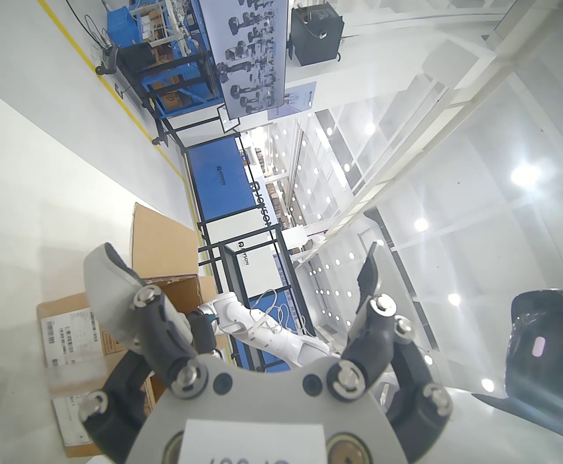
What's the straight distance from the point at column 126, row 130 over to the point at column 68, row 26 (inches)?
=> approximately 34.3 in
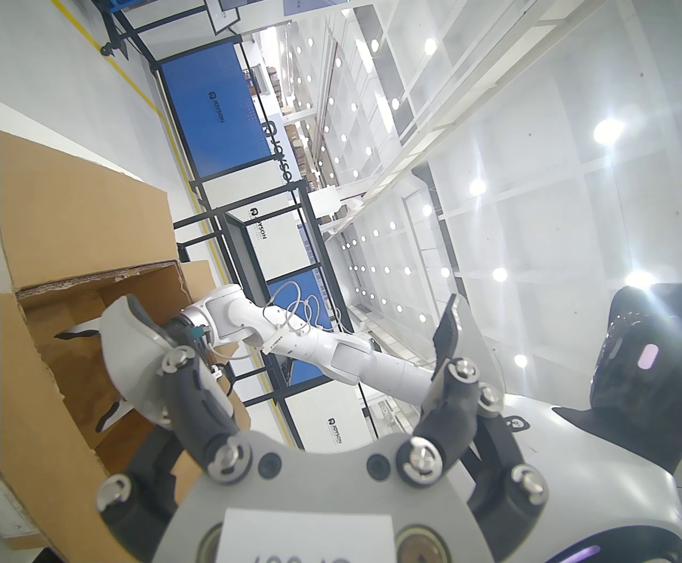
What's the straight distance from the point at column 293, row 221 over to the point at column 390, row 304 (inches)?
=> approximately 170.6 in
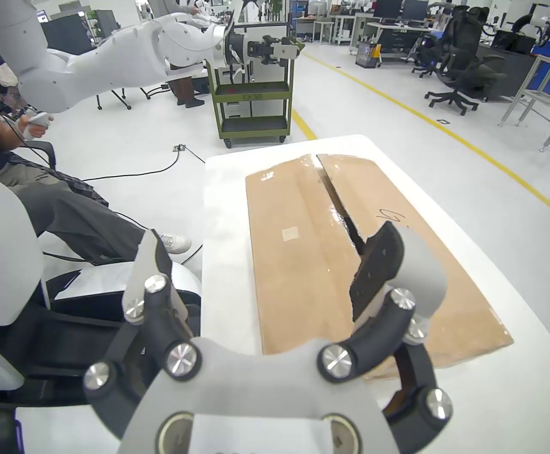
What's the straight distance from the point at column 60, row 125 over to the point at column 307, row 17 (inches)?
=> approximately 227.5 in
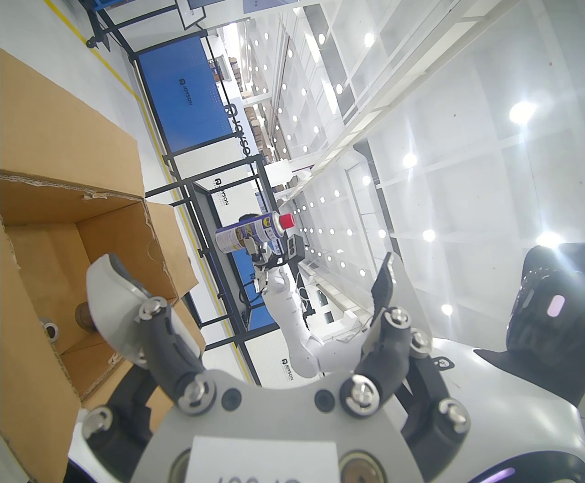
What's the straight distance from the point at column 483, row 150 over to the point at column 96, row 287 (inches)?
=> approximately 171.9 in
